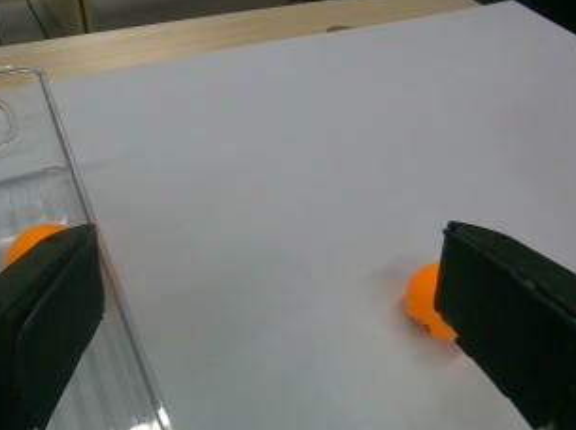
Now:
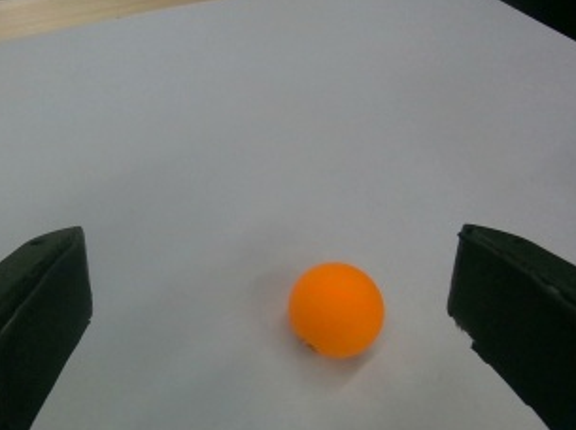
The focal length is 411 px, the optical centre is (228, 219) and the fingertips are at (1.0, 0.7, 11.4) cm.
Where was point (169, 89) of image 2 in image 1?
[288, 110]
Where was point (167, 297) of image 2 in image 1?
[301, 281]
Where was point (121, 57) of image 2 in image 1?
[247, 81]
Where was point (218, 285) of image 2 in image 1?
[341, 275]
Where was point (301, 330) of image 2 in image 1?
[416, 315]
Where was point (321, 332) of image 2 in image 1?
[431, 318]
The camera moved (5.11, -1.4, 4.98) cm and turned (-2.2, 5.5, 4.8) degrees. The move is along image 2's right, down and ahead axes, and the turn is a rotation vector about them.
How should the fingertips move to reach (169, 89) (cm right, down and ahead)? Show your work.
Same point in image 1: (288, 110)
Lens distortion: small
With the camera's turn undone = (288, 110) rotated by (2.2, -5.5, -4.8) degrees = (239, 91)
Shift in x = 239 - 169 = 70 px
Pixels from centre = 239 - 228 = 11 px
Depth = (focal length · move right - pixels from centre · move ahead) / shift = (411 · 5.11 - 11 · 4.98) / 70 = (2100.21 - 54.78) / 70 = 2045.43 / 70 = 29.2 cm
Right of the camera = (x - centre x) · depth / focal length = (169 - 228) · 29.2 / 411 = -4.2 cm
Down from the camera = (y - centre y) · depth / focal length = (89 - 219) · 29.2 / 411 = -9.2 cm
Offset = (right, down, depth) - fingertips = (-4.2, -9.2, 29.2) - (1.0, 0.7, 11.4) = (-5.2, -9.9, 17.8) cm
Between the fingers? no
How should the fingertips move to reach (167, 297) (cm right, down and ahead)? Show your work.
Same point in image 1: (301, 281)
Lens distortion: small
With the camera's turn undone = (301, 281) rotated by (2.2, -5.5, -4.8) degrees = (265, 260)
Shift in x = 265 - 167 = 98 px
Pixels from centre = 265 - 228 = 37 px
Depth = (focal length · move right - pixels from centre · move ahead) / shift = (411 · 5.11 - 37 · 4.98) / 98 = (2100.21 - 184.26) / 98 = 1915.95 / 98 = 19.6 cm
Right of the camera = (x - centre x) · depth / focal length = (167 - 228) · 19.6 / 411 = -2.9 cm
Down from the camera = (y - centre y) · depth / focal length = (297 - 219) · 19.6 / 411 = 3.7 cm
Offset = (right, down, depth) - fingertips = (-2.9, 3.7, 19.6) - (1.0, 0.7, 11.4) = (-3.9, 3.0, 8.2) cm
Between the fingers? no
